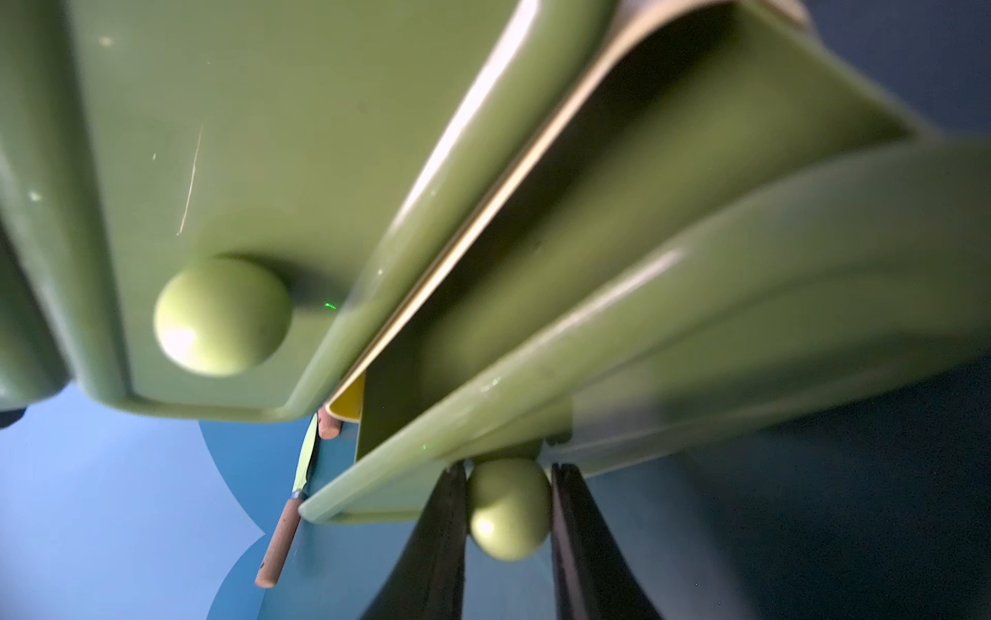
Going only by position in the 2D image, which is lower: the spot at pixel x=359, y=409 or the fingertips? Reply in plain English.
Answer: In the 2D image, the fingertips appear lower than the spot at pixel x=359, y=409.
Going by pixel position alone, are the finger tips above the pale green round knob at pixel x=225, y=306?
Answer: No.
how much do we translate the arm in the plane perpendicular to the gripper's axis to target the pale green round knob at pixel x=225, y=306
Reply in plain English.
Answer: Shift 5.2 centimetres to the left and 5.6 centimetres up.
